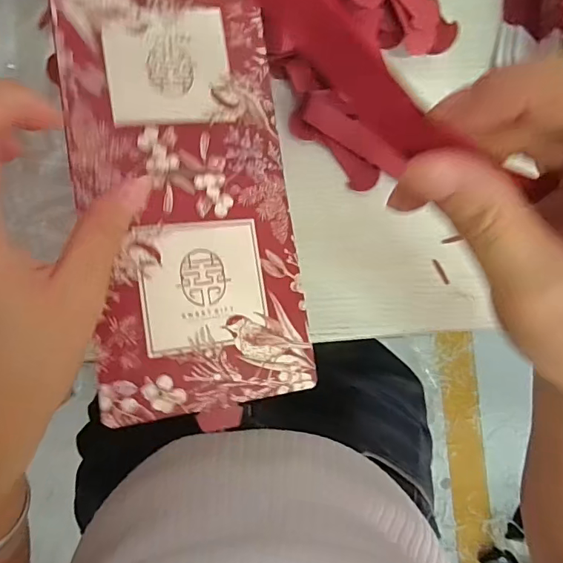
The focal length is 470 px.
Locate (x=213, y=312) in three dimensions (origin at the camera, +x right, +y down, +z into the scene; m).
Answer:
(-0.031, 0.014, 0.209)

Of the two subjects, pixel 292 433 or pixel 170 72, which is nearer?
pixel 170 72

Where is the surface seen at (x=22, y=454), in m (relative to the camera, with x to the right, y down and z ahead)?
(-0.100, 0.067, 0.168)

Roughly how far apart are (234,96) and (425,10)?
144 mm

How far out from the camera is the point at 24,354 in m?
0.150

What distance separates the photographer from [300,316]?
228 mm

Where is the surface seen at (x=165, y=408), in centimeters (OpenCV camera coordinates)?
(-5.1, 5.5, 19.7)

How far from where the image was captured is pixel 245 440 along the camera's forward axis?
346 mm

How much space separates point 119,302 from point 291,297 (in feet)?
0.265

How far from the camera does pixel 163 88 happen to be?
212 mm

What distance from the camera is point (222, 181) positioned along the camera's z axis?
21.8 centimetres

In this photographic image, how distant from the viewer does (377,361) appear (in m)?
0.509

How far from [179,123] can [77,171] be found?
52mm

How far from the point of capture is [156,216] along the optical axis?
20.2cm

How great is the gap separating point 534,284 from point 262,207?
121mm

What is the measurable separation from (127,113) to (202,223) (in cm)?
5.9

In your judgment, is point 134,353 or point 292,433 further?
point 292,433

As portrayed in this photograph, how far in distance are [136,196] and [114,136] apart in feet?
0.146

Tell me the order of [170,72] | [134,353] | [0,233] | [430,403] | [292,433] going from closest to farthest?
[0,233]
[134,353]
[170,72]
[292,433]
[430,403]

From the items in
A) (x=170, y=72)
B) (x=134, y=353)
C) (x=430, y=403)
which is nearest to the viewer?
(x=134, y=353)

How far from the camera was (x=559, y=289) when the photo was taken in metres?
0.140

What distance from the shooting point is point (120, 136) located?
20.1cm

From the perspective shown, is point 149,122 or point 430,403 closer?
point 149,122
